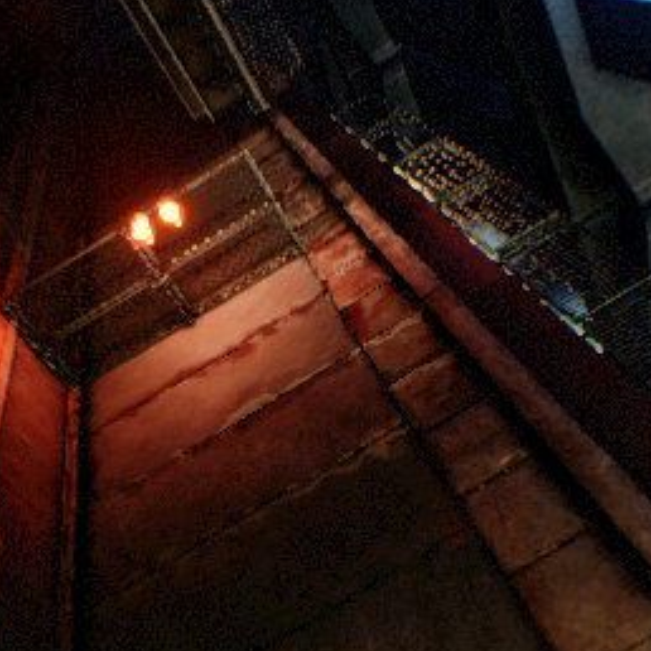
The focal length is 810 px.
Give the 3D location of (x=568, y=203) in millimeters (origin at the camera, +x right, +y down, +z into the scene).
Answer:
(7318, -3571, 24499)

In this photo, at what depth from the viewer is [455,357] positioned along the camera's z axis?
10.2 m

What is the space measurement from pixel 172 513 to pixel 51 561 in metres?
1.65

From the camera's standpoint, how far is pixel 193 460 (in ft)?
37.0

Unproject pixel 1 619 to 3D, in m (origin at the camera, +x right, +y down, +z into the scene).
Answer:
(-3.48, 3.18, 8.49)

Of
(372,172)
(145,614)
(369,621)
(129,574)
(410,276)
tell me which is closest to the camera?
(369,621)

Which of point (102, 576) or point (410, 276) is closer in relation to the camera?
point (102, 576)

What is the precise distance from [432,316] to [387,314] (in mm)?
841

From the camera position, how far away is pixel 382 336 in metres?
11.4

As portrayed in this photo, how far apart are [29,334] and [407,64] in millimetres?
38746

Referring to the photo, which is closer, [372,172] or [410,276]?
[410,276]

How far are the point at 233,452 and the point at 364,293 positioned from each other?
3.31 m

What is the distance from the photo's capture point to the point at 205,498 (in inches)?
411

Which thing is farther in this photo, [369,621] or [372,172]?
[372,172]

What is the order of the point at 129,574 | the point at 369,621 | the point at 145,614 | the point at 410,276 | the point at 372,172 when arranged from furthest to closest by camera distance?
the point at 372,172 → the point at 410,276 → the point at 129,574 → the point at 145,614 → the point at 369,621

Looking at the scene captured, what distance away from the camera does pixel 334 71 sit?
60908 mm

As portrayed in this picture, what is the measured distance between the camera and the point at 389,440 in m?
9.60

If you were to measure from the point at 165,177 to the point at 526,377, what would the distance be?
1626 cm

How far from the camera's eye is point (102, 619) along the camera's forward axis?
9495 millimetres

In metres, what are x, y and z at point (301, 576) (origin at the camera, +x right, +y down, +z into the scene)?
(-0.26, 2.74, 8.54)

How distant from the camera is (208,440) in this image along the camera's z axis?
37.7ft

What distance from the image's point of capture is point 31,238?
17.7 m

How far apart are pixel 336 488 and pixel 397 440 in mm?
919
